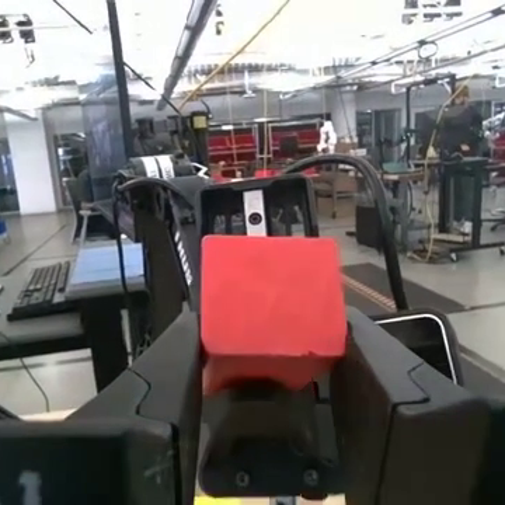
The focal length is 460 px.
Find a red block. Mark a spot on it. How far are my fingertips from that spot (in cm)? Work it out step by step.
Where the fingertips would meet: pixel (248, 332), depth: about 10.9 cm
Red block: pixel (272, 317), depth: about 9.2 cm
Forward = object depth - fingertip depth = 9.2 - 10.9 = -1.7 cm
Right of the fingertips: about 0.3 cm
Down from the fingertips: about -0.6 cm
Total distance = sqrt(forward^2 + right^2 + down^2) = sqrt((-1.7)^2 + 0.3^2 + (-0.6)^2) = 1.8 cm
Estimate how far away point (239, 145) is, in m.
5.20
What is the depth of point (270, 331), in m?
0.09
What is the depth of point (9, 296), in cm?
119.1
